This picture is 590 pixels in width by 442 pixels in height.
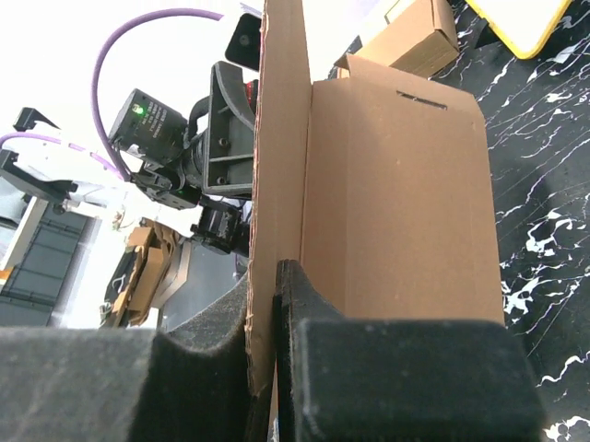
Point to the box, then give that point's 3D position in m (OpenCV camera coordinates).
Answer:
(406,203), at (0.066, -0.013, 0.217)

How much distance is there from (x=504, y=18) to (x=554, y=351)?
343 millimetres

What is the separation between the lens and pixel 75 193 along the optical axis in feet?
1.756

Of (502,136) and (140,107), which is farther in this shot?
(502,136)

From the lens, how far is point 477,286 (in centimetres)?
21.6

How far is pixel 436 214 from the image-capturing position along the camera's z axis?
0.222 meters

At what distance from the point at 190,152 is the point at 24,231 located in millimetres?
867

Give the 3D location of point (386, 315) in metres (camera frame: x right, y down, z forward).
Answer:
(0.049, 0.049, 0.193)

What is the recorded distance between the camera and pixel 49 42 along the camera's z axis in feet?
2.225

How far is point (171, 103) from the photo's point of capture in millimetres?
792

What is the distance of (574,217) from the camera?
0.297 metres

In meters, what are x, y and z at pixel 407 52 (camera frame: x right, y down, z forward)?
(0.149, -0.229, 0.481)

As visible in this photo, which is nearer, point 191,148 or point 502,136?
point 191,148

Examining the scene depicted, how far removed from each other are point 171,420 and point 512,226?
372 mm

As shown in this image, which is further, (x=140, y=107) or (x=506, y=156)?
(x=506, y=156)

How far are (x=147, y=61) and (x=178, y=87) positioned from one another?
3.03 inches

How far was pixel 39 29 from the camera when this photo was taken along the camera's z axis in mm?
662

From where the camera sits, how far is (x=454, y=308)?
0.683 ft
